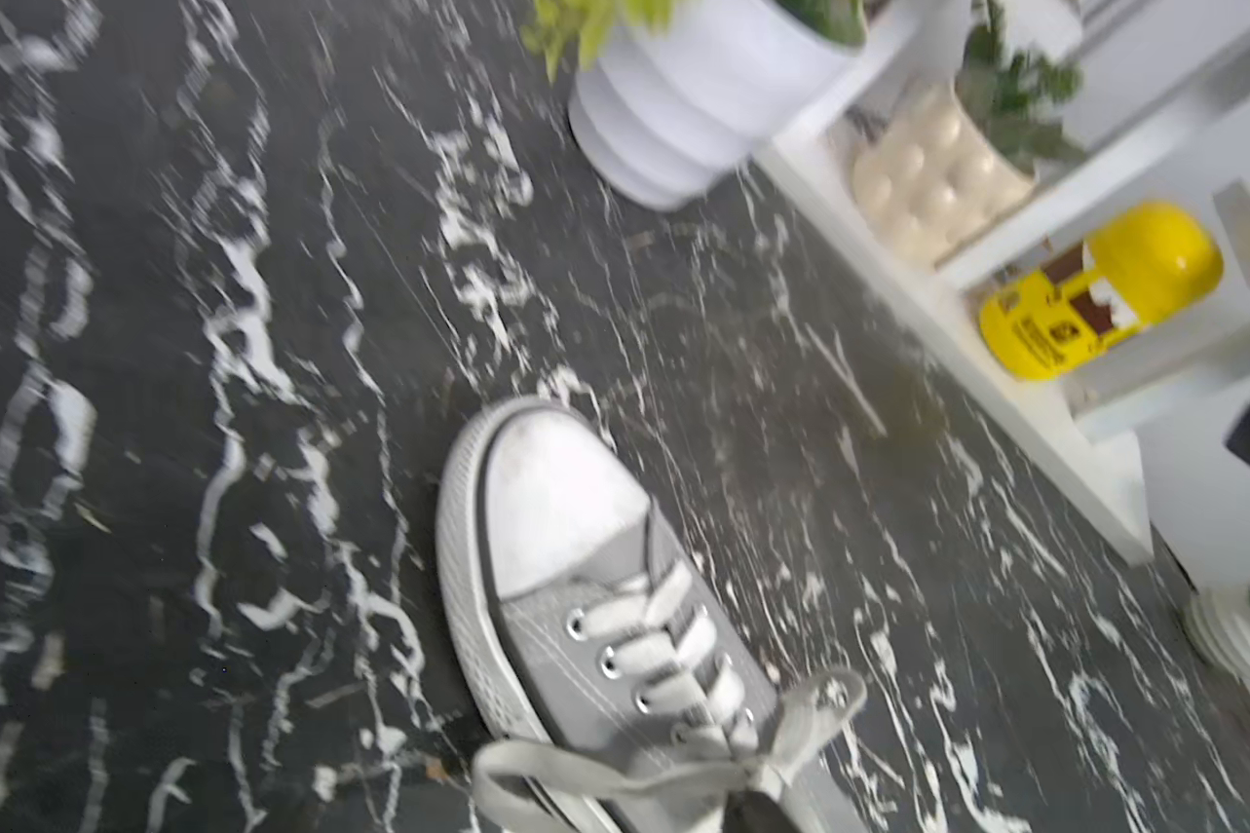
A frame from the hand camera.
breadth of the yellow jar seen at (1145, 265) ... 6.7 cm.
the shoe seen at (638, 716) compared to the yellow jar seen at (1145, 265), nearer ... The shoe.
